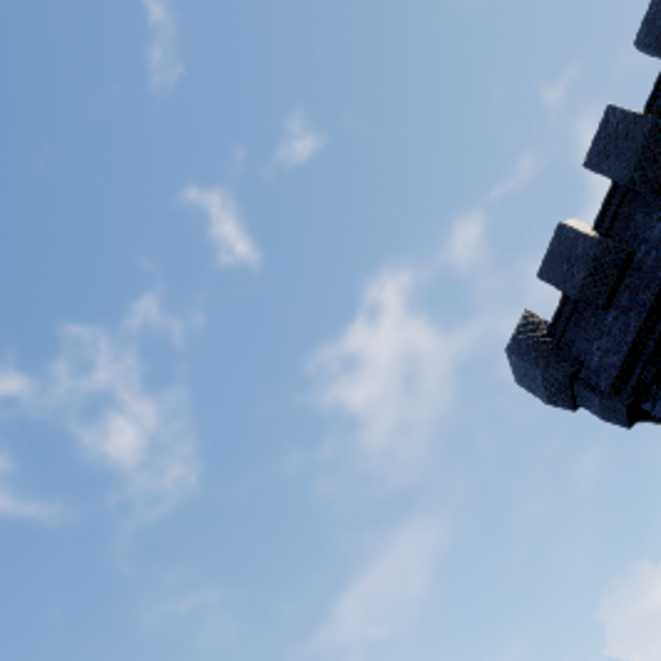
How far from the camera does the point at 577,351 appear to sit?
18.1 meters

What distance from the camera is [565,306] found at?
1852 cm

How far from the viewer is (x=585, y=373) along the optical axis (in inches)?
705

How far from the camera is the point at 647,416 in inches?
709

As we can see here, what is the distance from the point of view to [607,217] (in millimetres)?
17673
